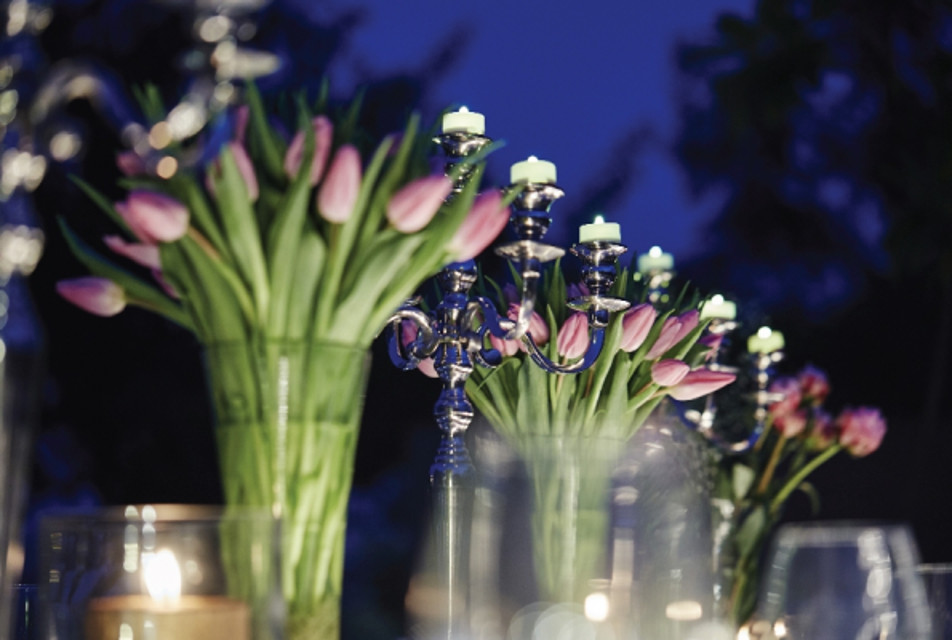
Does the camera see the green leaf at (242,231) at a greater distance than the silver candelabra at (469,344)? no
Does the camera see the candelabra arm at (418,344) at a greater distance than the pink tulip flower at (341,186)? yes
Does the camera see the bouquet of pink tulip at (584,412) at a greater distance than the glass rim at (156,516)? yes
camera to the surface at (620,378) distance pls 1.579 metres
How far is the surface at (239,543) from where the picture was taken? 0.989 metres
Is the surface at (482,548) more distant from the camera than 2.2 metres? no
